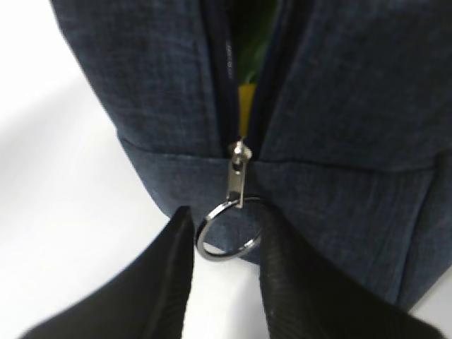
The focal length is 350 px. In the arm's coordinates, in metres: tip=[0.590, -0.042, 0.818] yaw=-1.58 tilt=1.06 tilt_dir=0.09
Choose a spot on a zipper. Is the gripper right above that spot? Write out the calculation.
Zipper: at (239, 170)
Where the gripper would land: (244, 281)
Error right in the picture ~ 0.009 m
Error up in the picture ~ 0.009 m
Picture right, in the arm's axes = (cos(yaw), sin(yaw)) = (cos(-1.58), sin(-1.58)) = (-0.009, -1.000)
Picture up, in the arm's axes = (-sin(yaw), cos(yaw)) = (1.000, -0.009)
Move = error right * picture right + error up * picture up = 0.009 * (-0.009, -1.000) + 0.009 * (1.000, -0.009) = (0.009, -0.009) m
Goal = tip + move = (0.590, -0.042) + (0.009, -0.009) = (0.599, -0.051) m
Length of the move = sqrt(0.009**2 + (-0.009)**2) = 0.013 m
Lined up (within 0.02 m)? 0.013 < 0.02, so yes
